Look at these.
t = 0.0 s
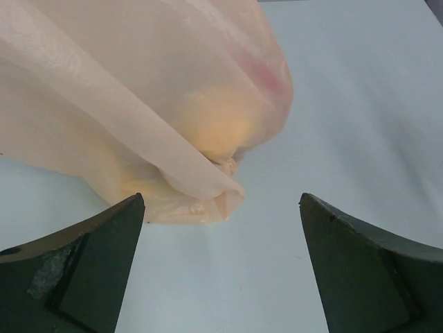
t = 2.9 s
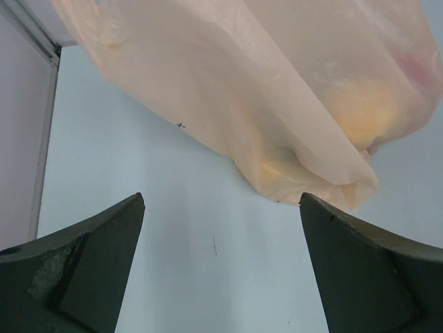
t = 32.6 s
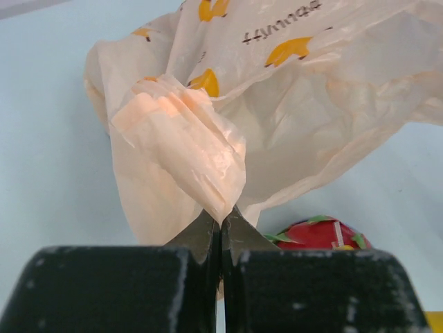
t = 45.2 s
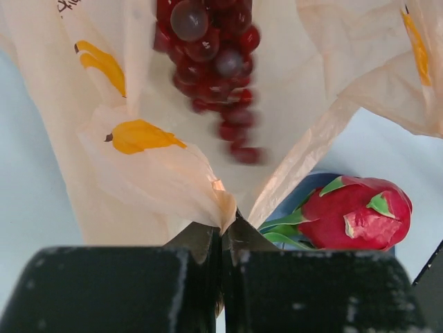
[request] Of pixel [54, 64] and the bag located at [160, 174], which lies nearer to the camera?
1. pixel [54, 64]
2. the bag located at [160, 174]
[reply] 2. the bag located at [160, 174]
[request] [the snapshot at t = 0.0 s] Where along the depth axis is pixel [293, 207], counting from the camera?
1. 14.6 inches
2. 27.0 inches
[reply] 1. 14.6 inches
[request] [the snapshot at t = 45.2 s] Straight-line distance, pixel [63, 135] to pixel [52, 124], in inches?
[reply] 0.5 inches.
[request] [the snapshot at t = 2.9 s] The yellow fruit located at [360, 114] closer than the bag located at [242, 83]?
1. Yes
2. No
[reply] 2. No
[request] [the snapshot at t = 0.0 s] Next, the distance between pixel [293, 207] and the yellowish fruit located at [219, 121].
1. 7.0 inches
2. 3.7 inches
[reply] 1. 7.0 inches
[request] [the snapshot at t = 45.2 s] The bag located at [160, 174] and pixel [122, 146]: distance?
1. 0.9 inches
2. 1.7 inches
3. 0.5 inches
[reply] 1. 0.9 inches
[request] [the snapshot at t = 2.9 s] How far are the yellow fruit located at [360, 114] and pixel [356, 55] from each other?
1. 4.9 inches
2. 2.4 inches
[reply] 2. 2.4 inches
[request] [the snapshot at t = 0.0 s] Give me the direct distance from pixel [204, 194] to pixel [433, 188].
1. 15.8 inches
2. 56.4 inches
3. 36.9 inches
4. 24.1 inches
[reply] 1. 15.8 inches
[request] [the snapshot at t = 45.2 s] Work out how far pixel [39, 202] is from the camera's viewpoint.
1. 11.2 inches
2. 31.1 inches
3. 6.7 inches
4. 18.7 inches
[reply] 1. 11.2 inches
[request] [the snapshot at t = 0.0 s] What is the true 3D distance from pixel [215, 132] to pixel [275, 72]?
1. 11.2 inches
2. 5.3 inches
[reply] 2. 5.3 inches
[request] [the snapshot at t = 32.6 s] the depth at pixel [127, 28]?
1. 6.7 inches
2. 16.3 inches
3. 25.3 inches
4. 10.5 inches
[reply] 2. 16.3 inches
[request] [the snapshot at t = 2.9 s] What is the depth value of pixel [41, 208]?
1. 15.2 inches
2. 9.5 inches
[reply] 1. 15.2 inches
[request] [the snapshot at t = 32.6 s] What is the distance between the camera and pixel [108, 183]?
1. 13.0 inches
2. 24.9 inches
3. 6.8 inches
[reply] 1. 13.0 inches
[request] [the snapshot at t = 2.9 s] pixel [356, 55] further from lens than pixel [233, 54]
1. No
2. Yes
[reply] 2. Yes
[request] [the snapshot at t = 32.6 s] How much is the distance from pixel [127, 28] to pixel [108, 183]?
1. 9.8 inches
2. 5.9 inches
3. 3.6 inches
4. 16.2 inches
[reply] 1. 9.8 inches
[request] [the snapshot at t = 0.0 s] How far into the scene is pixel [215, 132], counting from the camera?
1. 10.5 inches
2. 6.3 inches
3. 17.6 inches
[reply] 1. 10.5 inches
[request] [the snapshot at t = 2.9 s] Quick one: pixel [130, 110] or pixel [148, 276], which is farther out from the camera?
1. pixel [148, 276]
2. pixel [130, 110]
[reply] 2. pixel [130, 110]
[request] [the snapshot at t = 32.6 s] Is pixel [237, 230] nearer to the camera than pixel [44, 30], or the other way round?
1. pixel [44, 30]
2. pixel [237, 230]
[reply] 2. pixel [237, 230]
